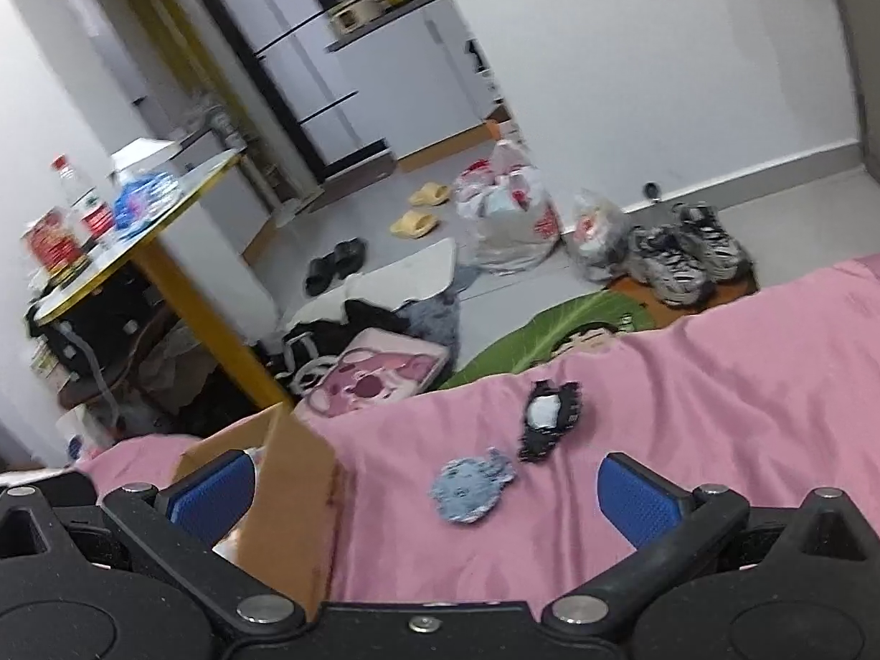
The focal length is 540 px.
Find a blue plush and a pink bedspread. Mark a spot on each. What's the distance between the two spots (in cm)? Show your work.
Blue plush: pixel (472, 488), depth ≈ 39.4 cm
Pink bedspread: pixel (767, 398), depth ≈ 31.2 cm
Offset across the image ≈ 21.3 cm
Depth offset = 39.4 − 31.2 = 8.2 cm
Total distance = √(offset across the image² + depth offset²) = √(21.3² + 8.2²) = 22.8 cm
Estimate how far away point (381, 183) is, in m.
2.710
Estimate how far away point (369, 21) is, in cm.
217.5
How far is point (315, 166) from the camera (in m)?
3.207
